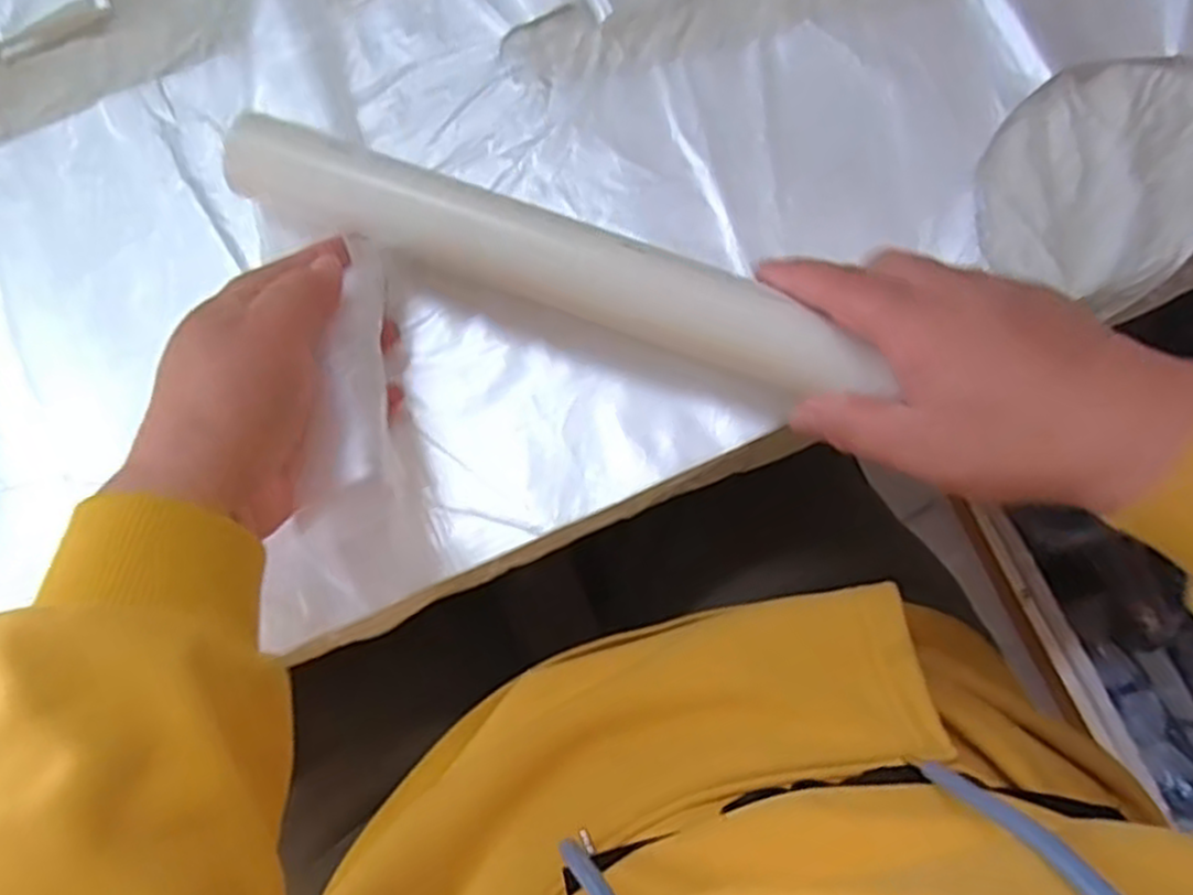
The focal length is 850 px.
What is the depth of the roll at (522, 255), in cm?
37.2
